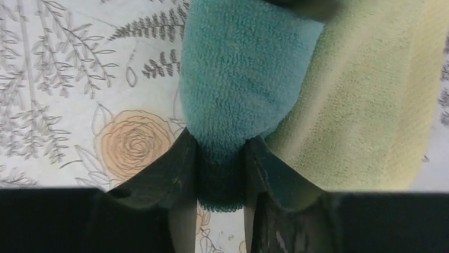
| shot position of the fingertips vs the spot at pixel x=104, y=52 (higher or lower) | lower |
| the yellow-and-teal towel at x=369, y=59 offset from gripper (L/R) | right by 6 centimetres |
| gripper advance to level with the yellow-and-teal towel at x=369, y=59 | 2 centimetres |
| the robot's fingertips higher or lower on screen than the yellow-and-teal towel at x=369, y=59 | lower |
